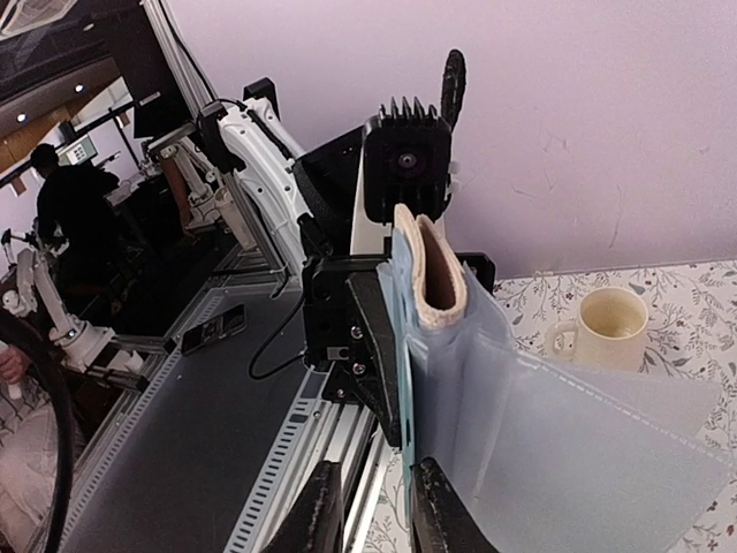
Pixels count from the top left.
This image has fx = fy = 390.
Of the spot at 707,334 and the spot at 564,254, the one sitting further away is the spot at 564,254.
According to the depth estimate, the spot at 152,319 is 248 cm from the camera.
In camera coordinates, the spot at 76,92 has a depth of 330 cm.
